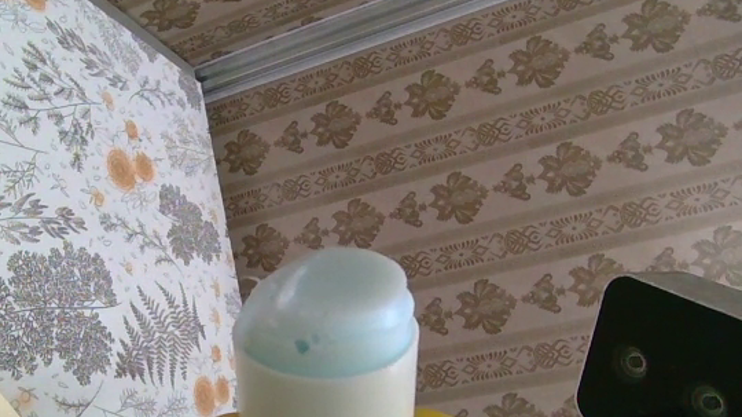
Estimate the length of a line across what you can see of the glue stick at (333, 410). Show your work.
Actual size ≈ 2.1 cm
Endpoints: (239, 410), (412, 410)
Size in pixels = 412 − 239 = 173 px
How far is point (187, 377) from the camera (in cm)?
52.3
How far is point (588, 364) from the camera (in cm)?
13.7
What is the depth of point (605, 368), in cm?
13.3
